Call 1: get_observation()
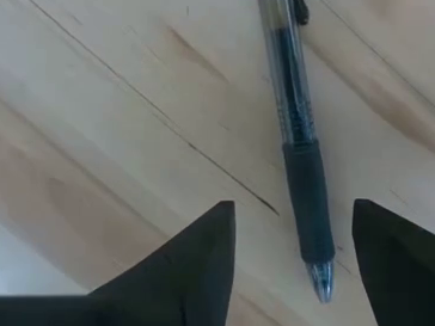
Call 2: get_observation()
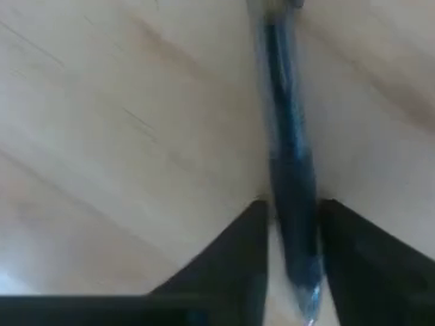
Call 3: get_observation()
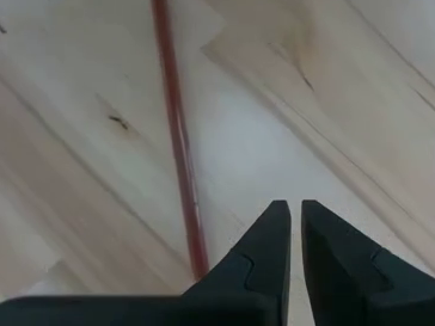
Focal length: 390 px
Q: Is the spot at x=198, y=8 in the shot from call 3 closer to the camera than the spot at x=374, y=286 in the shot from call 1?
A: nope
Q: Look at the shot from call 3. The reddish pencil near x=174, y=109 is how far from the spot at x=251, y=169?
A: 0.046 metres
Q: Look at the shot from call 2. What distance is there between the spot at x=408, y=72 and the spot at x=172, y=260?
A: 0.084 metres
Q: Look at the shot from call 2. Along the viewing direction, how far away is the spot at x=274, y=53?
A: 0.094 metres
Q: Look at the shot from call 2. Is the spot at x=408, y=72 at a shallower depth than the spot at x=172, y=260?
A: yep
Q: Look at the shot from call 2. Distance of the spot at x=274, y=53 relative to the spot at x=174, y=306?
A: 0.072 metres
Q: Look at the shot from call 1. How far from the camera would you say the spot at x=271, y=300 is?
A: 0.135 metres
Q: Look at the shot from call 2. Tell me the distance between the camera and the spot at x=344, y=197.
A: 0.105 metres
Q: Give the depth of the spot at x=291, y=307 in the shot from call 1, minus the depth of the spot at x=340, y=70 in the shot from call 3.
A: -0.055 metres
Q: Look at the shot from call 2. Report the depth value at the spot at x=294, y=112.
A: 0.098 metres
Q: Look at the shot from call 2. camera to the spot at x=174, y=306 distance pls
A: 0.036 metres
